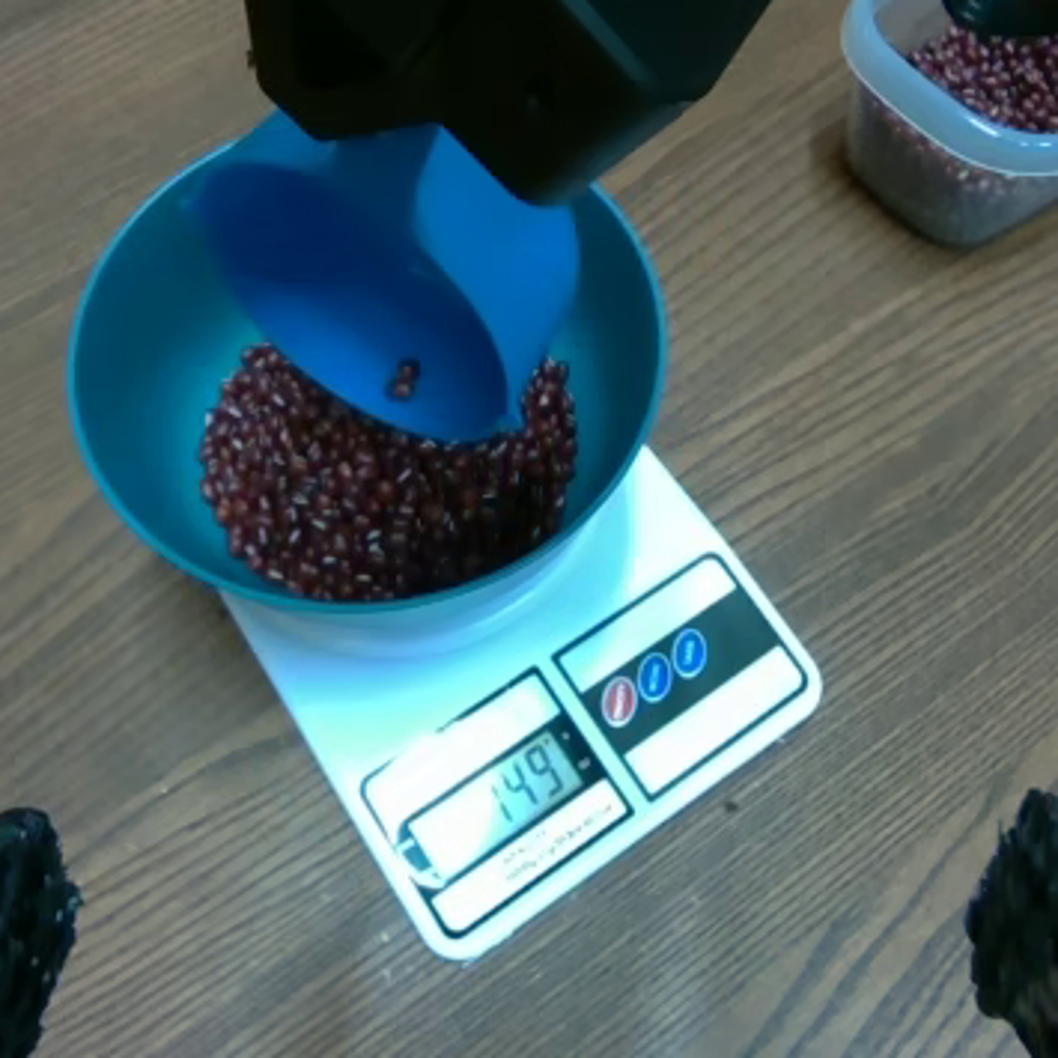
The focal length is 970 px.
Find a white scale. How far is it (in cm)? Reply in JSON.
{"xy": [529, 713], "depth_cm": 31.1}
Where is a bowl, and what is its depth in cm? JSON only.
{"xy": [165, 329], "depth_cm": 30.6}
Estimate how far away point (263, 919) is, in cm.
30.3
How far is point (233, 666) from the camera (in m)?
0.337
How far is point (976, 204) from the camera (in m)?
0.379
